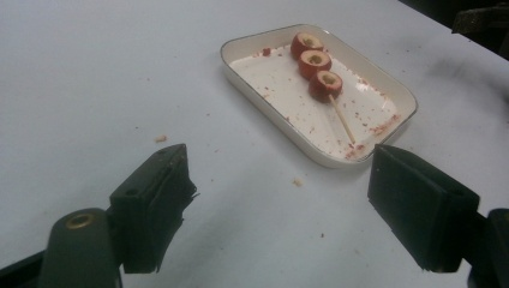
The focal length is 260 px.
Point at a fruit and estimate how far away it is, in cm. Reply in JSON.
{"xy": [315, 61], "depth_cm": 24.8}
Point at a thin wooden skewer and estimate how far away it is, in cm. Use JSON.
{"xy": [331, 99], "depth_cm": 21.9}
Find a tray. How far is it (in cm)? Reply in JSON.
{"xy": [377, 102], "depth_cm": 25.5}
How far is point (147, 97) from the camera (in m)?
0.189
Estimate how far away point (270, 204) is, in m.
0.160
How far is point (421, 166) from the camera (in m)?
0.075
